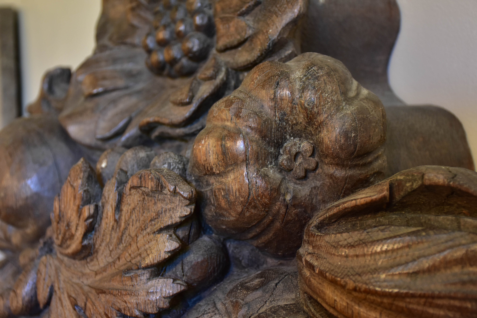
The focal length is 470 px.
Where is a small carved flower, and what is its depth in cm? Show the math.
Position in the image: (298, 158)
Edges: (291, 140), (305, 176)
Size in pixels = sqrt((305 - 291)^2 + (176 - 140)^2) = 39 px
Physical size: about 1.9 cm
Distance from the camera = focal length * physical size / size in pixels = 470 * 1.9 / 39 = 22.9 cm
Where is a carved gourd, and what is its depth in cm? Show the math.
Position in the image: (286, 150)
Edges: (209, 223), (358, 83)
Size in pixels = sqrt((358 - 209)^2 + (223 - 83)^2) = 204 px
Physical size: about 10.1 cm
Distance from the camera = focal length * physical size / size in pixels = 470 * 10.1 / 204 = 23.3 cm
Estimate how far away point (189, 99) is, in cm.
28.5
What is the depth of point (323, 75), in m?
0.223
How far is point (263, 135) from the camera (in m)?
0.228
